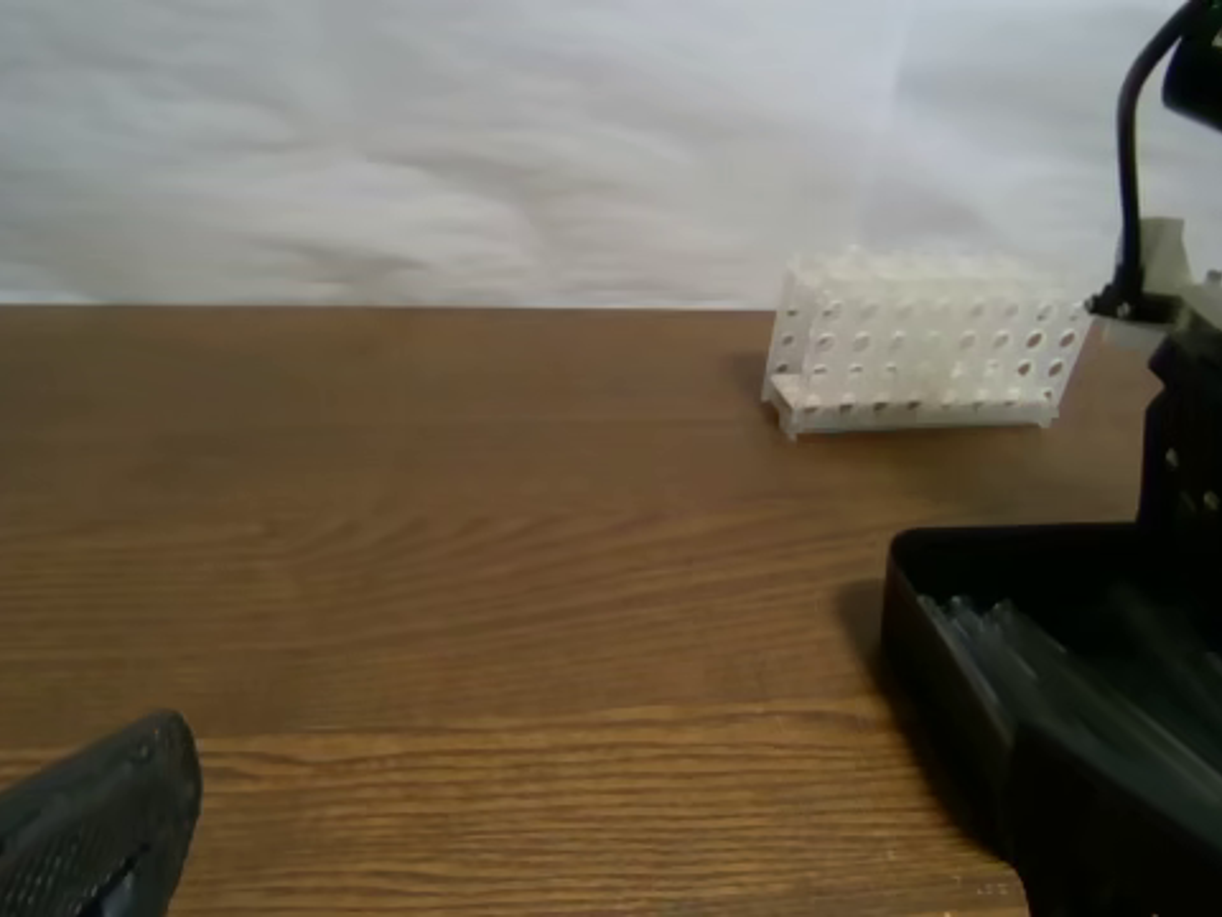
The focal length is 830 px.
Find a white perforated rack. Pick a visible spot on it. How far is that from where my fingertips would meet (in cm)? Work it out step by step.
Where the fingertips would meet: at (597, 765), depth ~ 9.7 cm
White perforated rack: at (925, 340), depth ~ 45.7 cm
Ahead = object depth - fingertip depth = 45.7 - 9.7 = 36.0 cm
Right of the fingertips ~ 18.3 cm
Down from the fingertips ~ -10.3 cm
Distance = sqrt(ahead**2 + right**2 + down**2) = sqrt(36.0**2 + 18.3**2 + (-10.3)**2) = 41.7 cm
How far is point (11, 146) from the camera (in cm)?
52.7
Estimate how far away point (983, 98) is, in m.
0.58
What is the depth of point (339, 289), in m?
0.60
